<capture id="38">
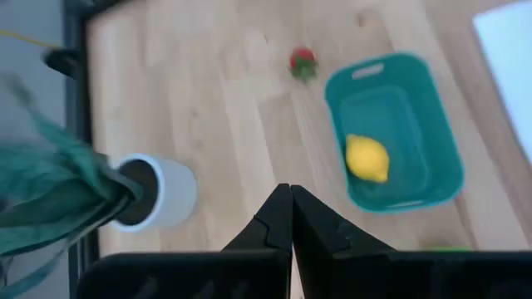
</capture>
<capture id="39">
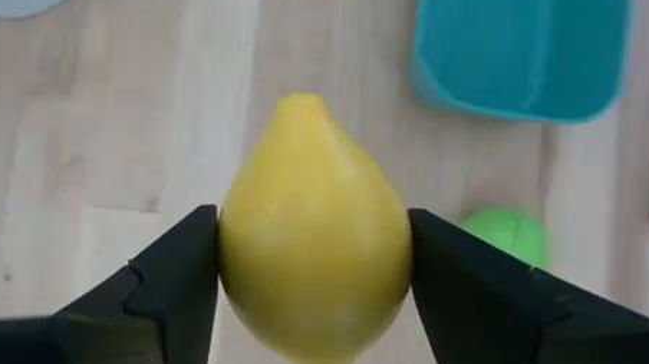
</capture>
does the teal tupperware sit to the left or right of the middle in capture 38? right
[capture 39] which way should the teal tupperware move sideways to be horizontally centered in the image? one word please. left
